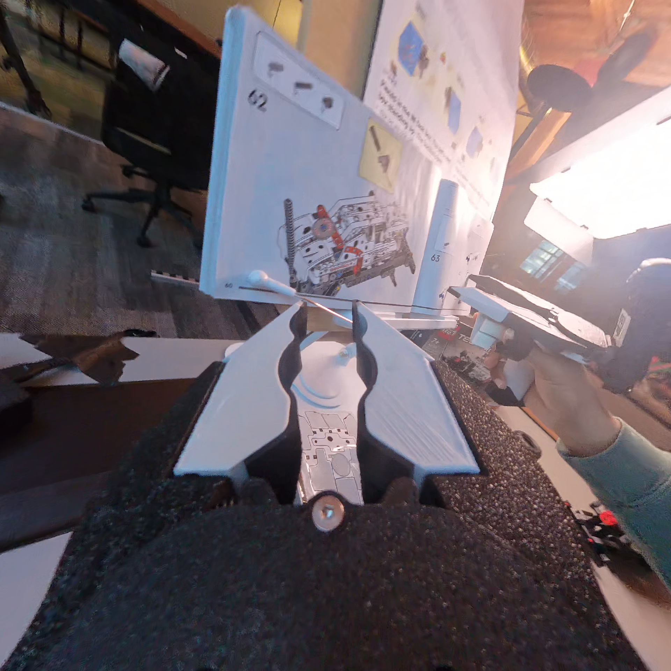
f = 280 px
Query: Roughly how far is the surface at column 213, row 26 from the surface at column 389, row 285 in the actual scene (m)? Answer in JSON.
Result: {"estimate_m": 3.21}
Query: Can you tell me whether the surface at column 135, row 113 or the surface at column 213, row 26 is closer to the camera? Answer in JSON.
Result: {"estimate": "surface at column 135, row 113"}
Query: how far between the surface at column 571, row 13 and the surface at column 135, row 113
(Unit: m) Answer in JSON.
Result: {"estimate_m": 4.32}
